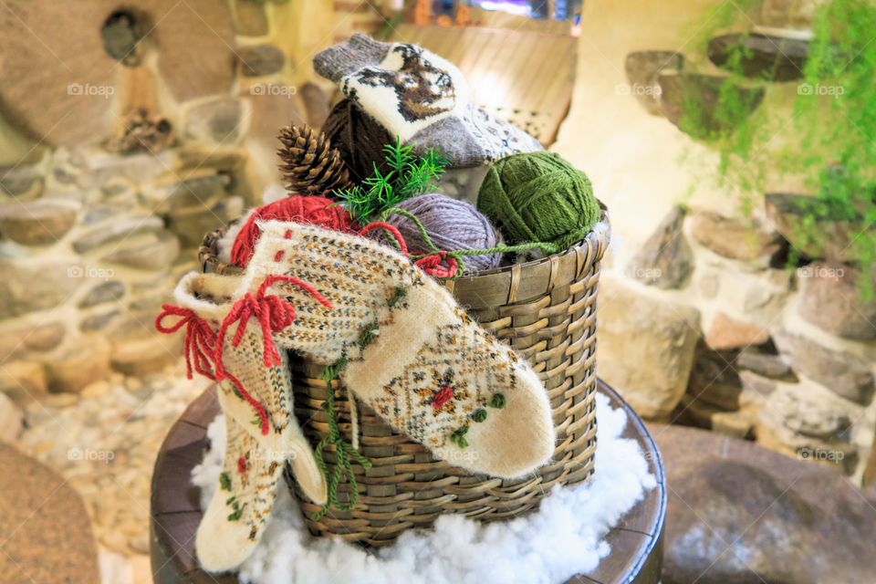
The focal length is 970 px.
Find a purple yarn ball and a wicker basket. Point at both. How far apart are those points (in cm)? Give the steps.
Purple yarn ball: pixel (446, 229), depth ≈ 69.8 cm
Wicker basket: pixel (432, 483), depth ≈ 74.3 cm
Difference across the image ≈ 19.2 cm
Depth difference = 74.3 - 69.8 = 4.5 cm
Total distance = √(difference across the image² + depth difference²) = √(19.2² + 4.5²) = 19.7 cm
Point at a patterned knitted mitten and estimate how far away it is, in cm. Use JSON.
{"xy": [408, 350], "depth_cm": 67.8}
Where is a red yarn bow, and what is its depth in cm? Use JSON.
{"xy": [268, 324], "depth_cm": 63.4}
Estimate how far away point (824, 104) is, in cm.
112.5
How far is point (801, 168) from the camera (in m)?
1.166
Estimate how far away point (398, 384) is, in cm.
68.8
